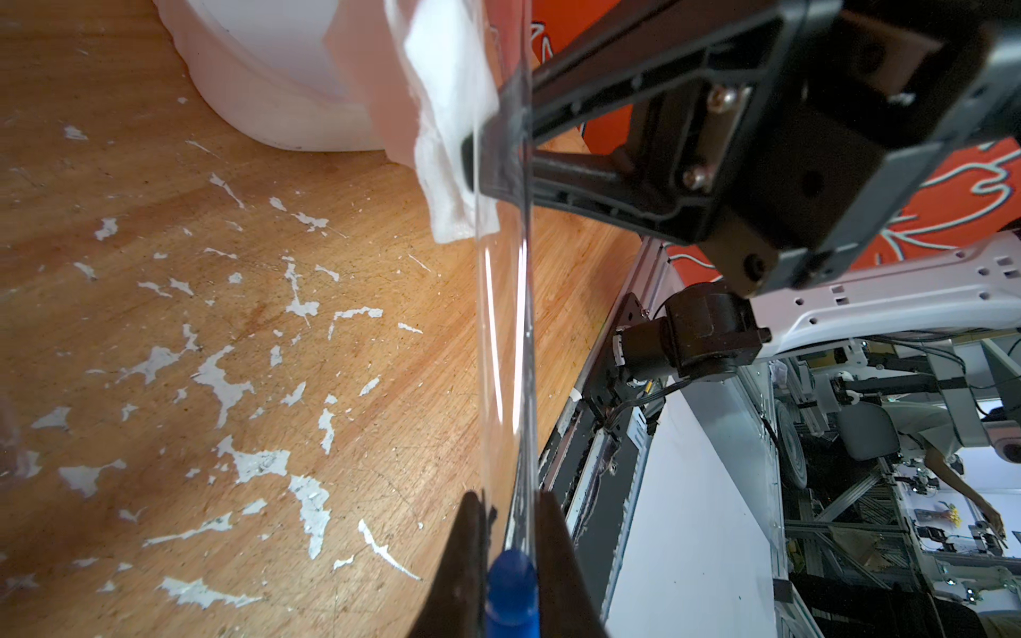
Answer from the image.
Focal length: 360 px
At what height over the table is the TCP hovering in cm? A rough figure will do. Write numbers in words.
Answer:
Fifteen centimetres.
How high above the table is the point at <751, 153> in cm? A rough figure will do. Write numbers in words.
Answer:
Twenty-one centimetres.
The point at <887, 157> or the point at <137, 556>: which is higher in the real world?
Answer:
The point at <887, 157>.
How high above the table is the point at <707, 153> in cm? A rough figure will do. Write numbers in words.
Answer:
Twenty-one centimetres.
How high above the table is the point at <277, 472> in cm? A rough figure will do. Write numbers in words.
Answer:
Zero centimetres.
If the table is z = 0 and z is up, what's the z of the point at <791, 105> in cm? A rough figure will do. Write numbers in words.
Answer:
Twenty-three centimetres.
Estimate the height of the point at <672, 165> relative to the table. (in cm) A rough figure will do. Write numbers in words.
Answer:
Twenty centimetres.
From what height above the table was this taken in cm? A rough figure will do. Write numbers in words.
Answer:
Twenty-two centimetres.
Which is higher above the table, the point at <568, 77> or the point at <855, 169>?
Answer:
The point at <855, 169>.
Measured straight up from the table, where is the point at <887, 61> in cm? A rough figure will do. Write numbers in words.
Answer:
Twenty-four centimetres.
